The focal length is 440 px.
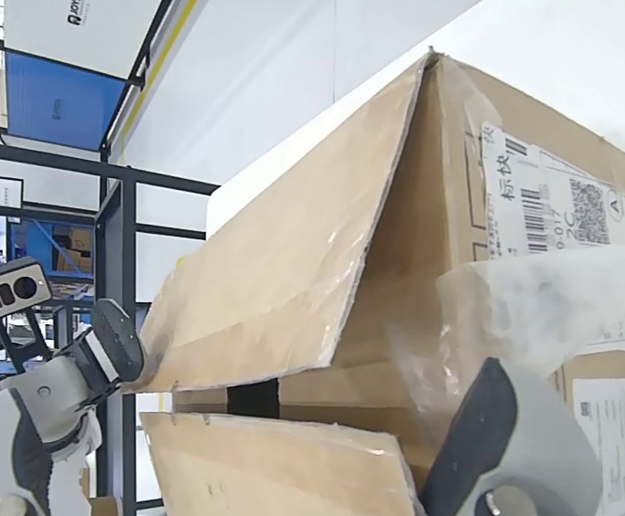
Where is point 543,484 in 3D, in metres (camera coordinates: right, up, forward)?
(0.042, -0.041, 0.077)

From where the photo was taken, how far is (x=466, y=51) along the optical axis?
1.203 feet

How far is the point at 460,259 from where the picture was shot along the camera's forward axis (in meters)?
0.146

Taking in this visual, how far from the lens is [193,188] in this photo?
0.936 meters

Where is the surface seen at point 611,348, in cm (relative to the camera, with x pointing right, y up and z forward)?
(13.4, -4.1, 20.2)

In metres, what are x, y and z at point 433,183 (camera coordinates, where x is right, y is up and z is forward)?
(0.039, 0.023, 0.155)

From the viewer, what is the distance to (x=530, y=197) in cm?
17.6

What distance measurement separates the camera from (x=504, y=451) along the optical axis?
79mm

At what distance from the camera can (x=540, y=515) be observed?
0.076m

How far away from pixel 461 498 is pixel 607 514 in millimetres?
145

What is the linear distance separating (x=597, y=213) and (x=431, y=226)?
0.106 meters

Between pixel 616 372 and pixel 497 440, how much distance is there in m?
0.155

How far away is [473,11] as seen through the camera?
0.365 m

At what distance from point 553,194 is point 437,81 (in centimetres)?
6.9

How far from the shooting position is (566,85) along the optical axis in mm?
301

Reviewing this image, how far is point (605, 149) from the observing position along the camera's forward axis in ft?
0.775

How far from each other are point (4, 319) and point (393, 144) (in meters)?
0.318
